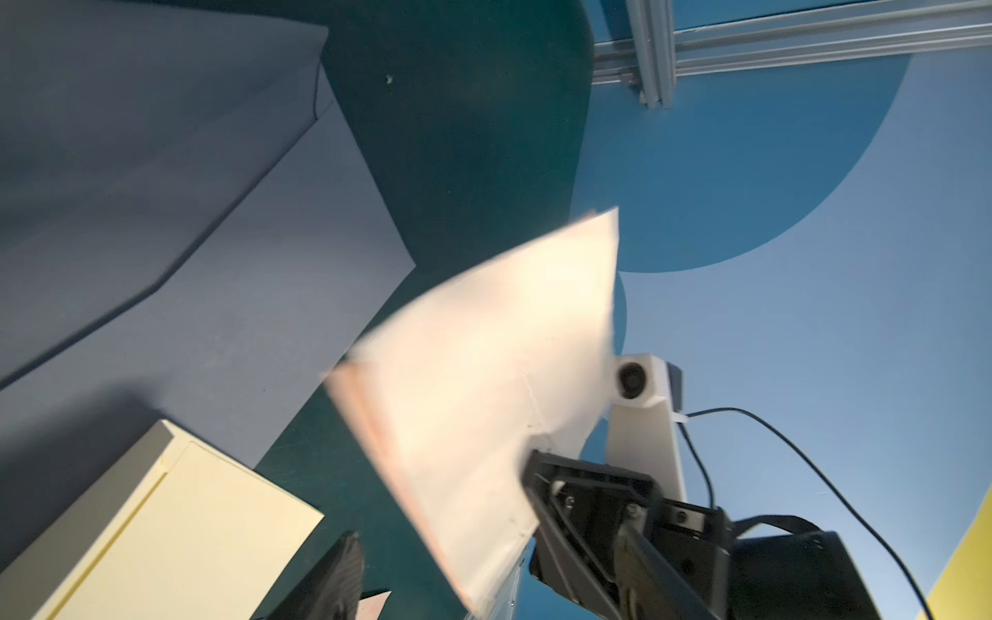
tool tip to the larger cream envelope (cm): 14
